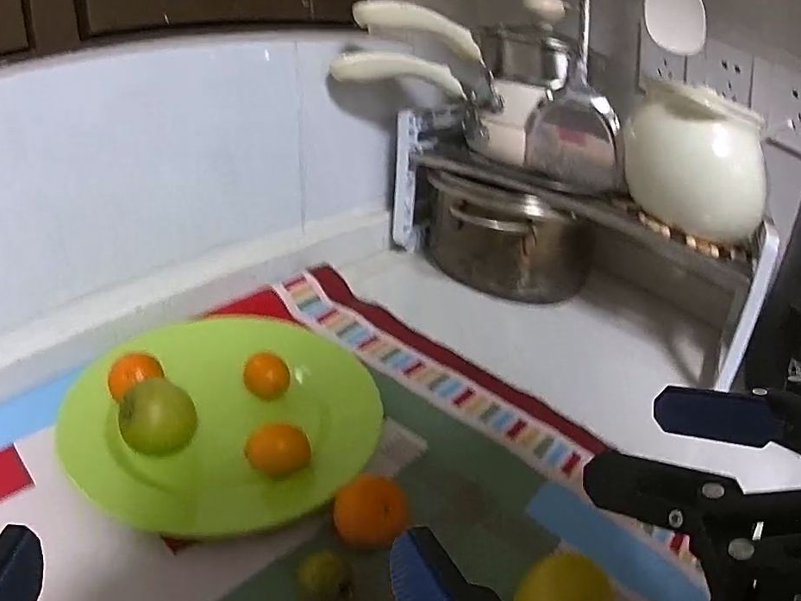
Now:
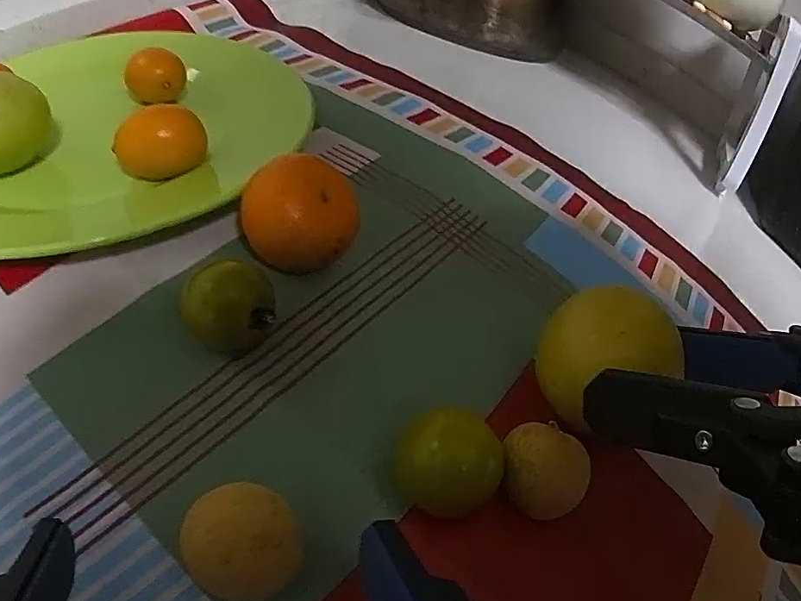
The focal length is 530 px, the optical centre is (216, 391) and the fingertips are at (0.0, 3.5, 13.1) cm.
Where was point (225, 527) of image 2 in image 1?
out of view
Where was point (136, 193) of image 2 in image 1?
[262, 488]
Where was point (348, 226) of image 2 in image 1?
[401, 524]
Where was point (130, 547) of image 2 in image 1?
out of view
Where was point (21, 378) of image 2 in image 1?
out of view
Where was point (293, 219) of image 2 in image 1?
[366, 524]
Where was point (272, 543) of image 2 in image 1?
out of view
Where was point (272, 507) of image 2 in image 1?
out of view
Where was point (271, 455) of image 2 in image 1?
out of view
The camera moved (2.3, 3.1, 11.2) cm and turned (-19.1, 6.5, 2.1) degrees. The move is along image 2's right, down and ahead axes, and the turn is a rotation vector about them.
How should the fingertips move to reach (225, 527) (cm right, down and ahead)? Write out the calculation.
In image 1: out of view, so can't triangulate
Estimated depth ≈ 11.5 cm
Right of the camera = (x − centre x) × depth / focal length = (225 − 216) × 11.5 / 530 = 0.2 cm
Down from the camera = (y − centre y) × depth / focal length = (527 − 391) × 11.5 / 530 = 3.0 cm
From the fingertips = (right, down, depth) − fingertips = (0.2, 3.0, 11.5) − (0.0, 3.5, 13.1) = (0.2, -0.5, -1.6) cm
Is that point where the fingertips would close? yes
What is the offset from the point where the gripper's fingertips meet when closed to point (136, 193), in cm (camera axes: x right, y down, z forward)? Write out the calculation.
In image 1: (262, 488)
Lens distortion: too large to triangulate
Estimated depth ≈ 20.1 cm
Right of the camera ≈ -3.2 cm
Down from the camera ≈ -7.9 cm
From the fingertips = (right, down, depth) − fingertips = (-3.2, -7.9, 20.1) − (0.0, 3.5, 13.1) = (-3.2, -11.4, 7.0) cm
Is that point where the fingertips would close? no
